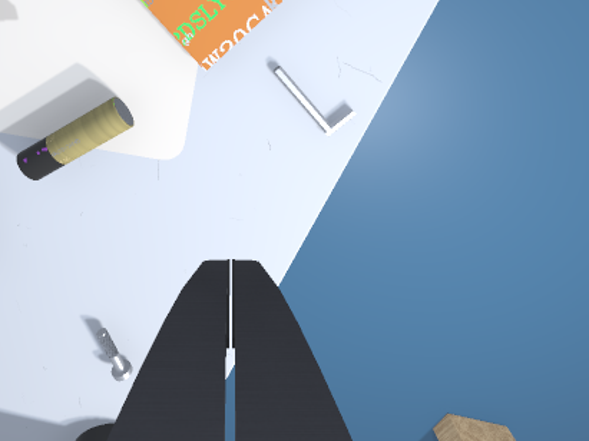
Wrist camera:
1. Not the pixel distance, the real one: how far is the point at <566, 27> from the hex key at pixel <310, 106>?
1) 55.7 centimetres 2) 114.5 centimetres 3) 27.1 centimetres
2)
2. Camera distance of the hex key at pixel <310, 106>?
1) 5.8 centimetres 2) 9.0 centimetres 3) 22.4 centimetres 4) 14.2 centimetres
3)
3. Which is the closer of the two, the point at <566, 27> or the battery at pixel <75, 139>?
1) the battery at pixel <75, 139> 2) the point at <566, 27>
1)
